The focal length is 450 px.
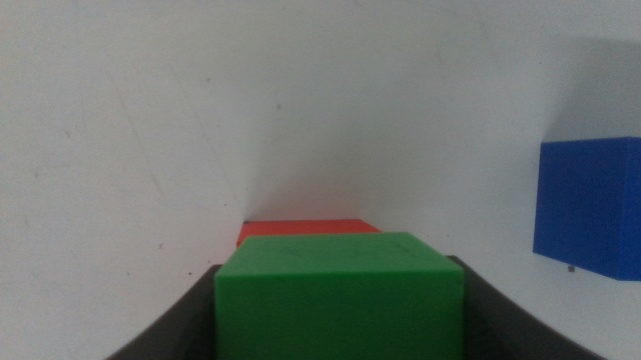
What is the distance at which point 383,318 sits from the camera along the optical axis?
0.090m

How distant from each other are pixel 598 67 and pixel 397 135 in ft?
0.311

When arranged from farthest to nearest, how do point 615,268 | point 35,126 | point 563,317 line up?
point 563,317 > point 35,126 > point 615,268

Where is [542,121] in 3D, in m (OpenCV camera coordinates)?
(0.094, -0.027, 0.197)

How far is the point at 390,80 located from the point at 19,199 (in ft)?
0.501

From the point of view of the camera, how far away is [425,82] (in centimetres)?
19.1

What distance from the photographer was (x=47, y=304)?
177 millimetres

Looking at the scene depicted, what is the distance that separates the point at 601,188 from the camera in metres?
0.160

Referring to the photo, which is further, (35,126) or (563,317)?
(563,317)

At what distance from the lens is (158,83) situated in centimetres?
17.8

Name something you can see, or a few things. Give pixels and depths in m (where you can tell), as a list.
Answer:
- green cube (339, 294): 0.090 m
- red cube (304, 229)

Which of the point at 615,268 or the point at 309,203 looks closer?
the point at 615,268

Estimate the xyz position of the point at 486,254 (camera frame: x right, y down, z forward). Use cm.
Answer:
(7.0, 3.1, 19.8)

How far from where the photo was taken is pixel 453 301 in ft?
0.309

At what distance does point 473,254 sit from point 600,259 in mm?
50

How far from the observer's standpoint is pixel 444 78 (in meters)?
0.191

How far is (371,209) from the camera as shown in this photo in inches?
7.51

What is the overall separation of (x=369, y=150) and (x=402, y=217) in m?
0.032
